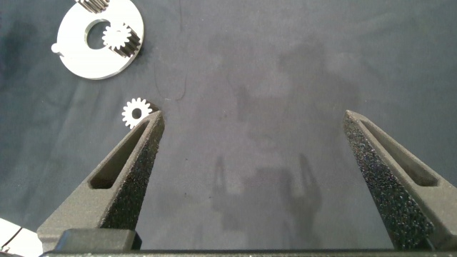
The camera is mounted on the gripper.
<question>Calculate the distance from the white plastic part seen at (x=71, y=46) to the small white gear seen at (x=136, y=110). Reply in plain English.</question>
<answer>The distance is about 16.3cm.</answer>
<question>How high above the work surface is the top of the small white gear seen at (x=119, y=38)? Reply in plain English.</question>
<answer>It reaches 3.3cm.</answer>
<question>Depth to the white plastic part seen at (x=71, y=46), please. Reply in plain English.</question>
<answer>I'd say 35.2cm.</answer>
